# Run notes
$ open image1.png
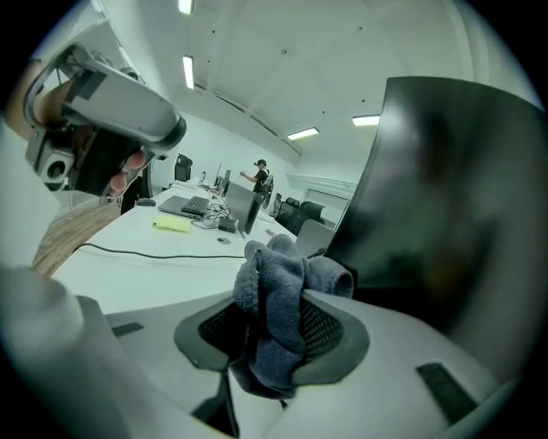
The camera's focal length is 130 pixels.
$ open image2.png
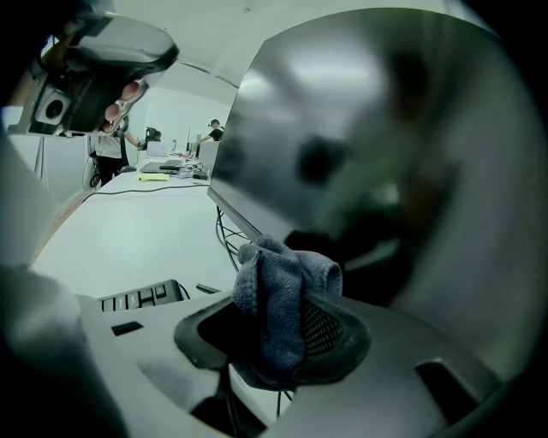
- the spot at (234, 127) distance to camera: 18cm.
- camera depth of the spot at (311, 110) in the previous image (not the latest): 262cm.
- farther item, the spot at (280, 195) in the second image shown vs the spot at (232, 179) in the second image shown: The spot at (232, 179) in the second image shown.
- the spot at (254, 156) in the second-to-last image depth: 435cm.
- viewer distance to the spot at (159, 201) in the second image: 37cm.
